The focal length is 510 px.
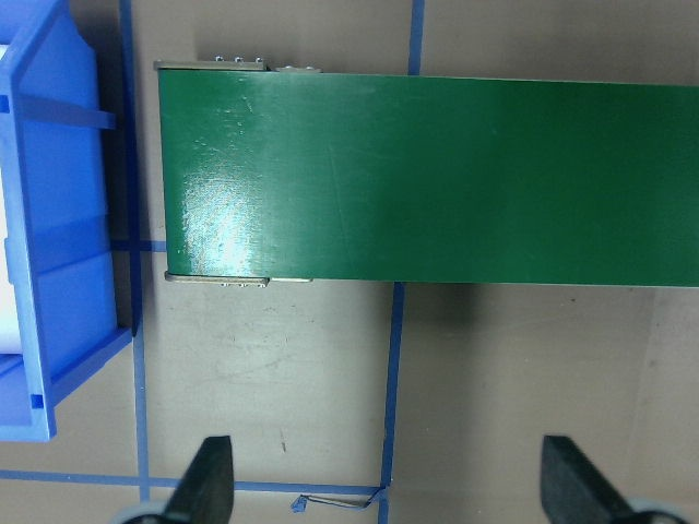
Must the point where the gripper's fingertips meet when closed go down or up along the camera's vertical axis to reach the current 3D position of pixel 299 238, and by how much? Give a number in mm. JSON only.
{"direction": "up", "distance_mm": 77}

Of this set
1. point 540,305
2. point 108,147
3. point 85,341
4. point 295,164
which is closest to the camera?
point 295,164

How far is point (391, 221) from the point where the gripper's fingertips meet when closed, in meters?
0.24

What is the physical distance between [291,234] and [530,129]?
7.52 inches

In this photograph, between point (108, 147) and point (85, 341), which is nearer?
point (85, 341)

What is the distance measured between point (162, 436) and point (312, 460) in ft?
0.49

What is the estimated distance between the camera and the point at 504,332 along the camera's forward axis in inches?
18.58

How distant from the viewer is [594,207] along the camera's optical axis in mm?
377

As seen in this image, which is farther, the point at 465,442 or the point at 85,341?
the point at 465,442

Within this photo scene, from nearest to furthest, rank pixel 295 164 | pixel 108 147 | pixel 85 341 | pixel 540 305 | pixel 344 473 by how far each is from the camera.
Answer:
pixel 295 164 → pixel 85 341 → pixel 108 147 → pixel 540 305 → pixel 344 473

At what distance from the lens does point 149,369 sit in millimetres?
478

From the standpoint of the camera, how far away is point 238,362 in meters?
0.48

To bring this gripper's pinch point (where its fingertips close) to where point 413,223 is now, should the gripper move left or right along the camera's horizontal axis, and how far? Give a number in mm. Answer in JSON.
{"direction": "right", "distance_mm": 33}

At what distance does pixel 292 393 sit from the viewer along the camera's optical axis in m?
0.48

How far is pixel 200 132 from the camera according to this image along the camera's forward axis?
367 mm

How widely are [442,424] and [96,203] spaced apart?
371mm

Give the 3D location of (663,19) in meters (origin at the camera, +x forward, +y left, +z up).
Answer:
(0.416, -0.257, 0.203)

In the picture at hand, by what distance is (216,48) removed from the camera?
420mm

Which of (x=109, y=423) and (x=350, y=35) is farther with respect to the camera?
(x=109, y=423)

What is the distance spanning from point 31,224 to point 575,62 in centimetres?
42.7

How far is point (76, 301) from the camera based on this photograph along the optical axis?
0.39 metres

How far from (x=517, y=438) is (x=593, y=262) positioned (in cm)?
20.4

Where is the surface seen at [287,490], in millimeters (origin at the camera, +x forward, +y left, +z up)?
(505, 64, -226)

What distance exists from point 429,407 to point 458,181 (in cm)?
22.9

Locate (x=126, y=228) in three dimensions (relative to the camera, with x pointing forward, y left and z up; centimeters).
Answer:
(45.1, 20.1, 3.2)

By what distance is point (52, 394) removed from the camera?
34.3cm

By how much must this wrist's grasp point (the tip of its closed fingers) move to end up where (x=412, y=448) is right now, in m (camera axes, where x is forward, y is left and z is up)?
(0.336, -0.046, -0.123)
